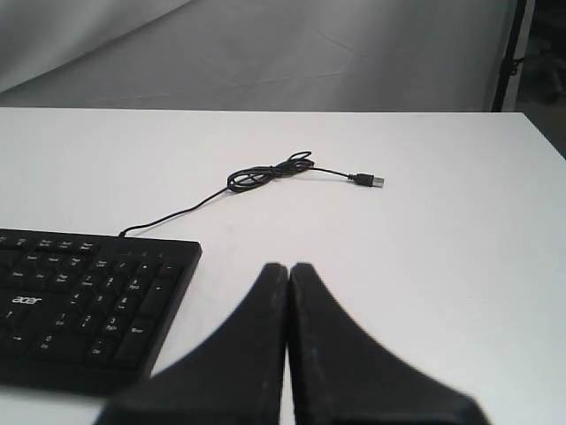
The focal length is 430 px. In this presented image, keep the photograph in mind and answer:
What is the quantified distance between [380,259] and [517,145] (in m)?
0.283

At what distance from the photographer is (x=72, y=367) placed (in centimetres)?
26.2

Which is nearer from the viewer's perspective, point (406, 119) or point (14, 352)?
point (14, 352)

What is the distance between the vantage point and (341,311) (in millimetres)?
88

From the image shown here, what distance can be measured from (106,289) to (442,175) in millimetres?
351

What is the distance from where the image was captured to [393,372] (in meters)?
0.065

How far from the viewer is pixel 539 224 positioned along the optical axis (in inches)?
15.66

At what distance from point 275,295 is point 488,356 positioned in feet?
0.806

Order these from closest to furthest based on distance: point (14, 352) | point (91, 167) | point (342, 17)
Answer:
1. point (14, 352)
2. point (91, 167)
3. point (342, 17)

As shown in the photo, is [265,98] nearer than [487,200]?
No

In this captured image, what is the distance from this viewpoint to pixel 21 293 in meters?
0.308

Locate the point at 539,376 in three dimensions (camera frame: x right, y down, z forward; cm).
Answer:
(15.8, 11.1, 27.0)

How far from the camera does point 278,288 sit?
0.098m

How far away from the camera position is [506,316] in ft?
1.018

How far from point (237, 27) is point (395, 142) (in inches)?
25.82

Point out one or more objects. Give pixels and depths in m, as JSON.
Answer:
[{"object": "keyboard", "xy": [89, 302], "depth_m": 0.299}]

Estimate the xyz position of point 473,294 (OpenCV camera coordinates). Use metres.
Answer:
(0.143, 0.074, 0.329)

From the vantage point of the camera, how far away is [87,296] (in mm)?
303
